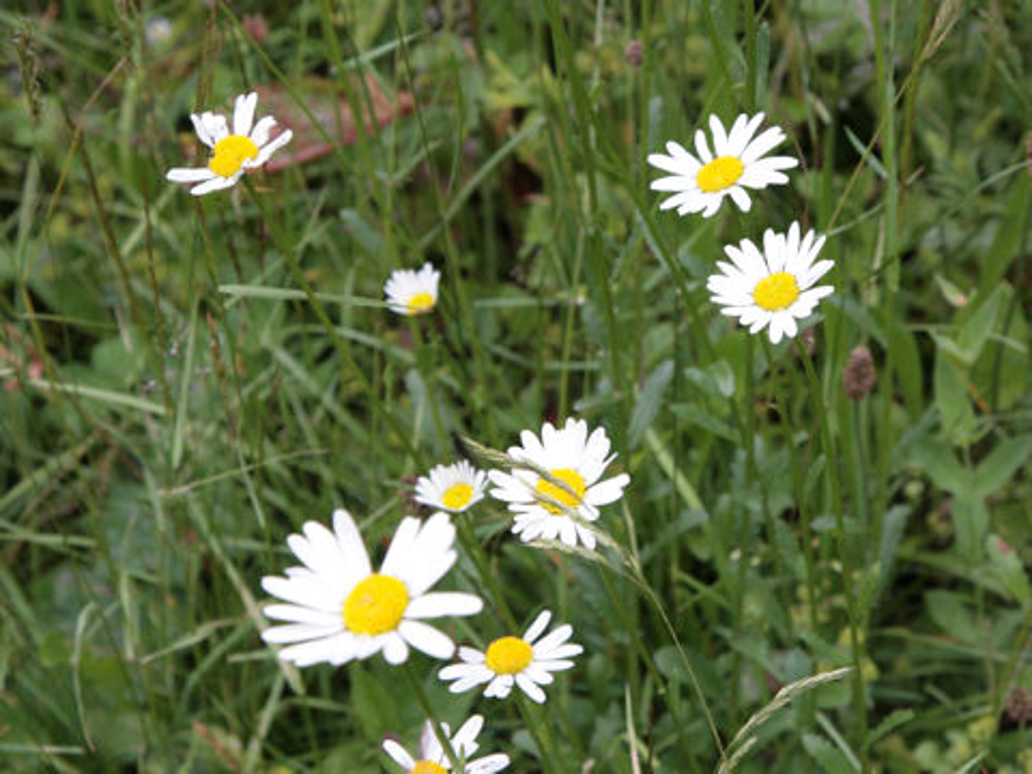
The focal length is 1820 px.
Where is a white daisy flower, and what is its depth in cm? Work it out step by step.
Location: (364, 594)
Opposite edges: (265, 613), (476, 596)
Size in pixels = sqrt((476 - 265)**2 + (613 - 596)**2) = 212 px
Real size ~ 4.7 cm
Depth = focal length * real size / size in pixels = 1820 * 4.7 / 212 = 40.3 cm
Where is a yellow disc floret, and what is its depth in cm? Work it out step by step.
Location: (375, 605)
Opposite edges: (347, 626), (403, 583)
Size in pixels = sqrt((403 - 347)**2 + (626 - 583)**2) = 71 px
Real size ~ 1.6 cm
Depth = focal length * real size / size in pixels = 1820 * 1.6 / 71 = 41.0 cm
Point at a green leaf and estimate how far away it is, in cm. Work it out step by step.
Location: (1005, 239)
Opposite edges: (979, 304), (1026, 175)
Size in pixels = sqrt((1026 - 979)**2 + (304 - 175)**2) = 137 px
Real size ~ 5.2 cm
Depth = focal length * real size / size in pixels = 1820 * 5.2 / 137 = 69.1 cm
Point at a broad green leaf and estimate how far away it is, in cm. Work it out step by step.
Location: (953, 403)
Opposite edges: (938, 351), (964, 441)
Size in pixels = sqrt((964 - 938)**2 + (441 - 351)**2) = 94 px
Real size ~ 3.4 cm
Depth = focal length * real size / size in pixels = 1820 * 3.4 / 94 = 65.8 cm
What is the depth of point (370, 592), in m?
0.409
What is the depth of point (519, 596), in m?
0.688
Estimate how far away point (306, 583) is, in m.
0.413
